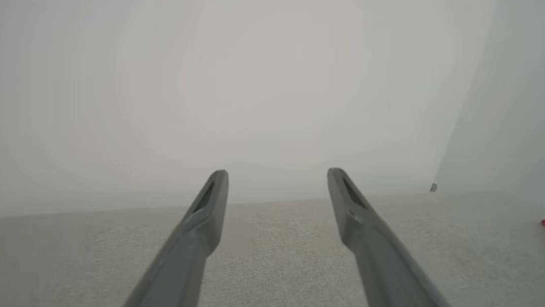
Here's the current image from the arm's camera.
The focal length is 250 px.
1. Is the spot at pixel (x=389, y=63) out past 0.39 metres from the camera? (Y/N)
Y
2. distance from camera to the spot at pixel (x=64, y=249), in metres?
I'd estimate 0.284 metres.
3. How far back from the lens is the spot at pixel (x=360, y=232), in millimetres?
About 78 millimetres.
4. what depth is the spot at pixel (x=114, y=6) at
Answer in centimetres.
34.2 centimetres, roughly.
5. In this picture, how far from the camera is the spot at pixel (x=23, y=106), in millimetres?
The camera is 382 millimetres from the spot at pixel (x=23, y=106).
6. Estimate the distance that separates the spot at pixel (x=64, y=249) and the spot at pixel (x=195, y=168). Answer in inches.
I get 9.6 inches.
